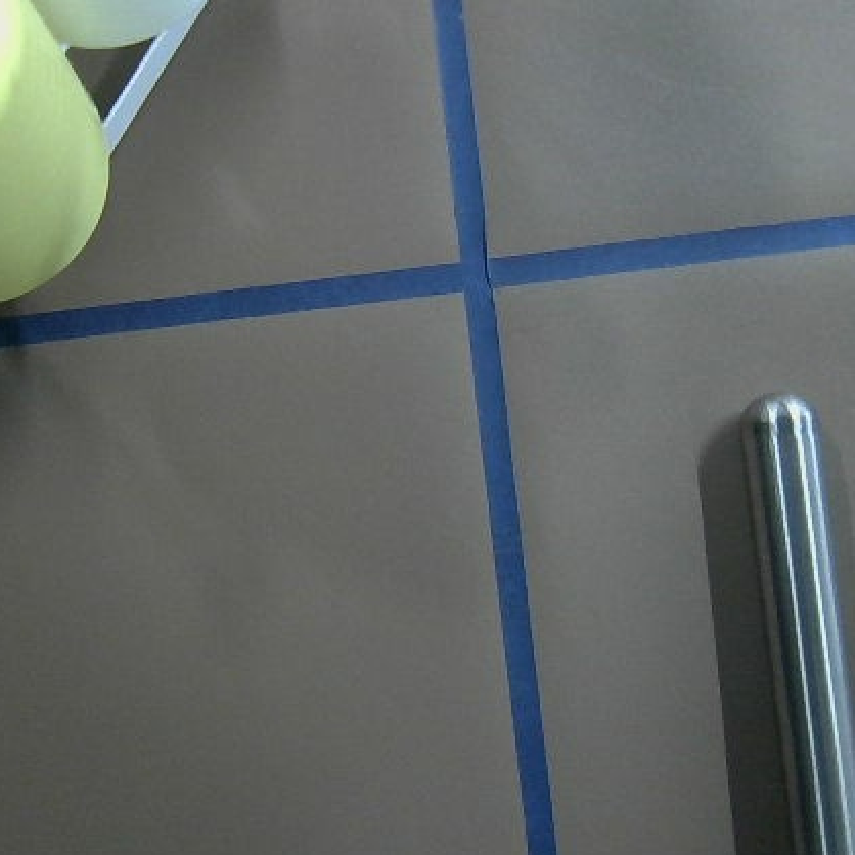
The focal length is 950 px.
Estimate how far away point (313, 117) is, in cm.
31.7
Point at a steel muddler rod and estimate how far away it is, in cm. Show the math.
Position in the image: (813, 645)
Edge pixels: (774, 670), (847, 661)
Span in pixels = √((847 - 774)² + (670 - 661)²) = 74 px
True span ≈ 2.3 cm
Depth = focal length × true span / span in pixels = 950 × 2.3 / 74 = 29.5 cm
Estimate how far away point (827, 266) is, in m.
0.315
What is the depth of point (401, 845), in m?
0.327
